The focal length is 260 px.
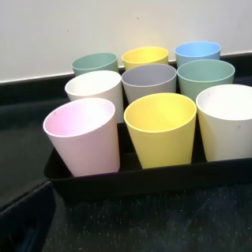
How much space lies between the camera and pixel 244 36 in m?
0.436

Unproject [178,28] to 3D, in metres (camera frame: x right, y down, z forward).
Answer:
(0.093, -0.172, 0.437)

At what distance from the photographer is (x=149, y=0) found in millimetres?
416

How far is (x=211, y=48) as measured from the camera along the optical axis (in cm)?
39.7

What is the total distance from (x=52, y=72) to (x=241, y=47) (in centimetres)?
35.8

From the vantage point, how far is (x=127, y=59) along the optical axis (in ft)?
1.357

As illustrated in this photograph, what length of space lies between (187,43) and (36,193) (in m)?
0.421

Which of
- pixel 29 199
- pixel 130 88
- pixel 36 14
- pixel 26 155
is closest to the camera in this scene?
pixel 29 199

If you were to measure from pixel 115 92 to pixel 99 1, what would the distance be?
6.98 inches

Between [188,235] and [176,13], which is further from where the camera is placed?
[176,13]

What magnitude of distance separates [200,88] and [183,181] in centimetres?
11.7

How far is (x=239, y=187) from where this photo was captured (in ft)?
0.887

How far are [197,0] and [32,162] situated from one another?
1.181 ft

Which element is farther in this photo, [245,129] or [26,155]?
[26,155]

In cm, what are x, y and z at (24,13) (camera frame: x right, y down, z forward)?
(-16.7, -19.0, 45.2)

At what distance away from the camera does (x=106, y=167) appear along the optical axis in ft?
0.975

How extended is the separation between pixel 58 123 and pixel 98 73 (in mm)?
119

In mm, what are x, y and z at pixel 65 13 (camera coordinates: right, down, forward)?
(-100, -190, 445)

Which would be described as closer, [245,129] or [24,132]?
[245,129]

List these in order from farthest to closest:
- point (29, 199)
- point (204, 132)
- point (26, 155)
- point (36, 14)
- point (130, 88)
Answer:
point (36, 14) > point (26, 155) > point (130, 88) > point (204, 132) > point (29, 199)

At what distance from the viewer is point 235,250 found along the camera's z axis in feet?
0.711

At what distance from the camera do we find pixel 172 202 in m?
0.274

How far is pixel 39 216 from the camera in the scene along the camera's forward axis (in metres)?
0.093
